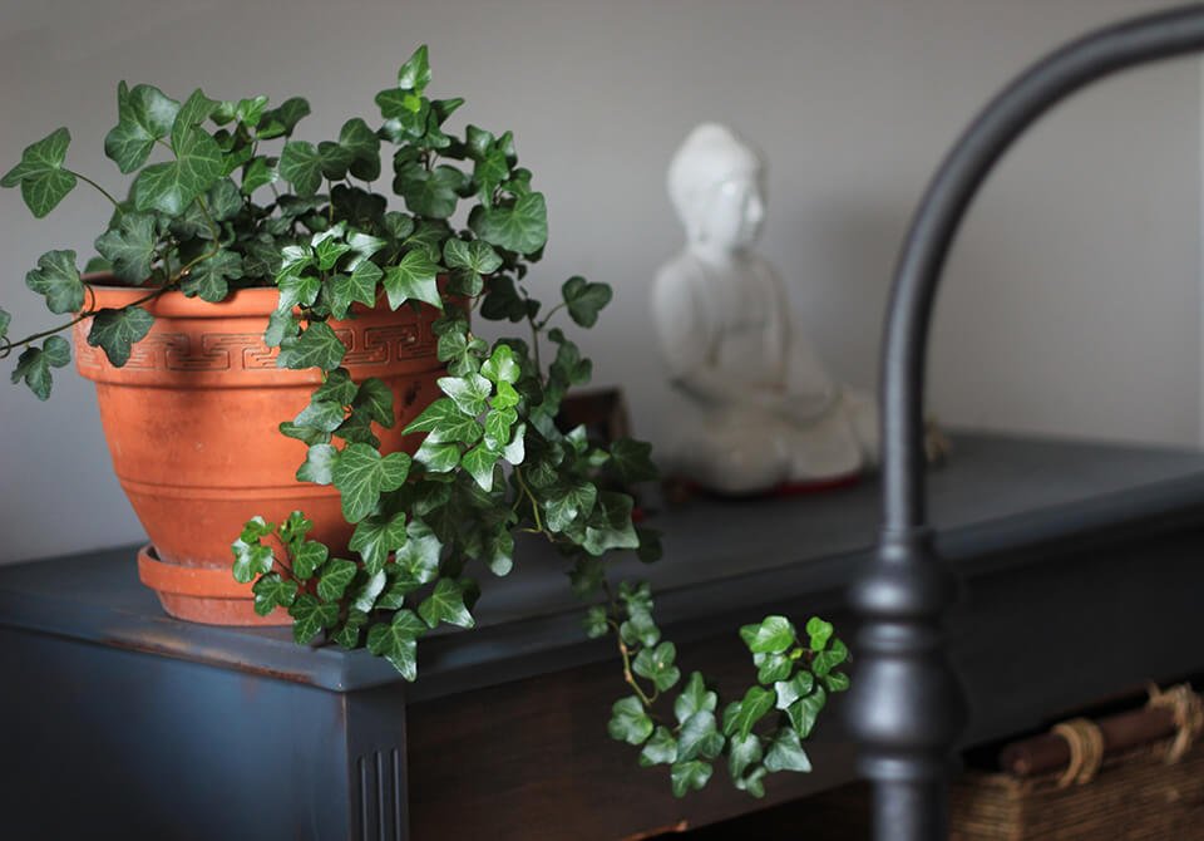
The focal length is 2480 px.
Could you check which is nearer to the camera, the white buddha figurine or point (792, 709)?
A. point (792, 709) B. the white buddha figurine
A
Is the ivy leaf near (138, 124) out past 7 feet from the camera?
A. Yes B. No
B
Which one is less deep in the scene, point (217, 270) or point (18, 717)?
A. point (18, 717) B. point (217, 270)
B
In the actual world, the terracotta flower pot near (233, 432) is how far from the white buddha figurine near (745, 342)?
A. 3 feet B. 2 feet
B
